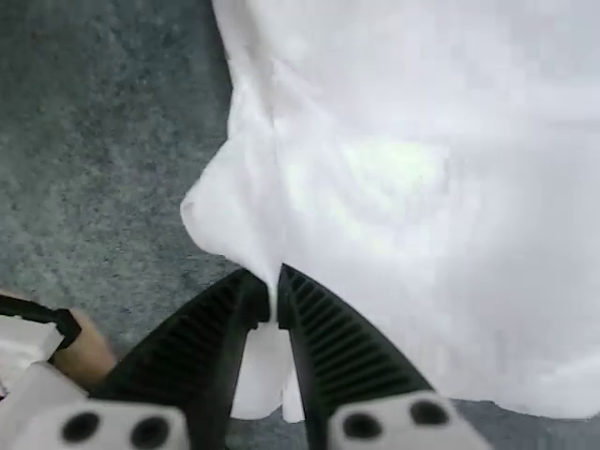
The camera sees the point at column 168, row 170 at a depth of 6.3 in.
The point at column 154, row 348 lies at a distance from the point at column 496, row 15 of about 5.3 in.
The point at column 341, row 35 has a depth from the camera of 5.2 in.
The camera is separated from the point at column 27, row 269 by 7.3 in.
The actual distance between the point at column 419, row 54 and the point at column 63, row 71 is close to 4.7 in.
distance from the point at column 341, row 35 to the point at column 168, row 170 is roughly 3.1 in
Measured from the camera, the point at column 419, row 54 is 5.3 in away.
